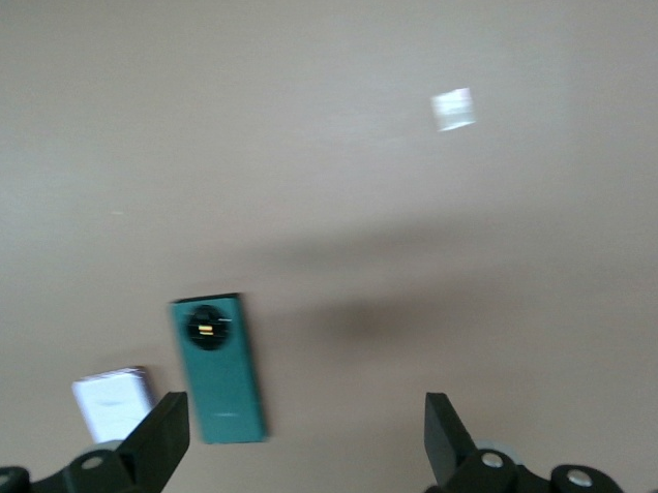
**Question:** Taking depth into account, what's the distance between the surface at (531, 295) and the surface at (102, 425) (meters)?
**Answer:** The surface at (531, 295) and the surface at (102, 425) sit about 0.447 meters from each other.

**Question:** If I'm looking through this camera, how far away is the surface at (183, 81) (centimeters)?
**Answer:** The camera sees the surface at (183, 81) at a depth of 35.5 centimeters.

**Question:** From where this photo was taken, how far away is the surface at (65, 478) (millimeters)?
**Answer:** The estimated depth of the surface at (65, 478) from the camera is 99 millimeters.

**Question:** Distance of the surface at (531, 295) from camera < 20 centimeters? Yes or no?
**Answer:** No.

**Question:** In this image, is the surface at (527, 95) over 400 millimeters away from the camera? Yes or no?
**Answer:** No.

